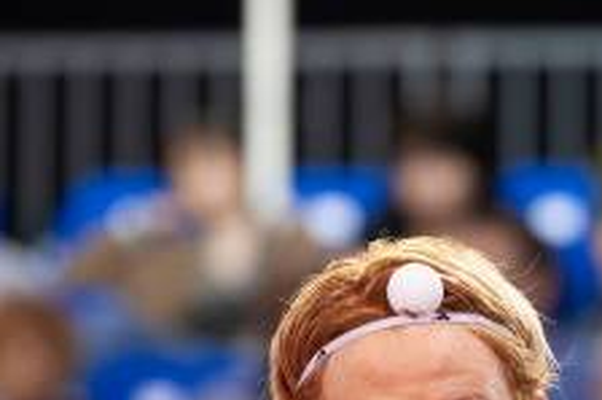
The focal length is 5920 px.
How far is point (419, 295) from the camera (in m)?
5.877
